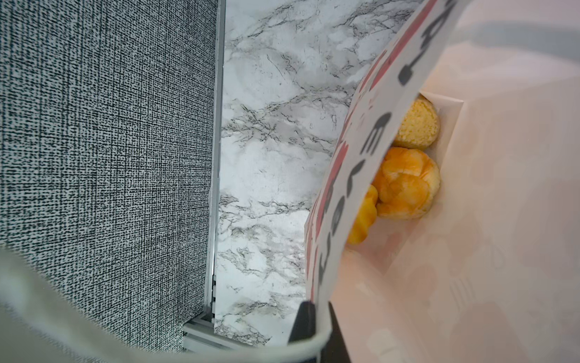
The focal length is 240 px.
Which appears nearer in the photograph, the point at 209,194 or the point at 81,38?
the point at 81,38

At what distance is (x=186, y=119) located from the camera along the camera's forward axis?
43.4 cm

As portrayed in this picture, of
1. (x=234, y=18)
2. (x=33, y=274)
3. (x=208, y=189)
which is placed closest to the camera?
(x=33, y=274)

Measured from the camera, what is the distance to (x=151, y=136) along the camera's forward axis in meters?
0.382

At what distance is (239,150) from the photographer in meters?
0.399

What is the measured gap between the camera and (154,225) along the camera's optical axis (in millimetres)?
396

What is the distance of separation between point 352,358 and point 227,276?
0.328m

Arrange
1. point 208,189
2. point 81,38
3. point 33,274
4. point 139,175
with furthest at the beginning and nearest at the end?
point 208,189 > point 139,175 > point 81,38 > point 33,274

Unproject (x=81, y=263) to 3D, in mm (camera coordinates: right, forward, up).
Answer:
(-256, 316, -95)

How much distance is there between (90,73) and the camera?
1.013 feet

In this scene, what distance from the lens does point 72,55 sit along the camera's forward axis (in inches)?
11.51

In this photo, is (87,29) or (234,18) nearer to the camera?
(87,29)

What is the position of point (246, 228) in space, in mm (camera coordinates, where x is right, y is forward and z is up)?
(-70, 398, -74)

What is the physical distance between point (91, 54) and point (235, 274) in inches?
13.46

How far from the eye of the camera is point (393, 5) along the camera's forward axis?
0.989 feet

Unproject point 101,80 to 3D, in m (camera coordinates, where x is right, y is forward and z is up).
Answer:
(-0.236, 0.319, 0.120)

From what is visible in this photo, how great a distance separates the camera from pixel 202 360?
3.71 inches

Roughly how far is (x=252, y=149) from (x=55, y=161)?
227 millimetres

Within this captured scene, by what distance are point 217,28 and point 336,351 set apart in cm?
52.7

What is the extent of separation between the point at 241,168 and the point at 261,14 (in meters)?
0.231

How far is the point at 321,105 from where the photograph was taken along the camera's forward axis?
342mm

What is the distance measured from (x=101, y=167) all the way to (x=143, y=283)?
6.93 inches
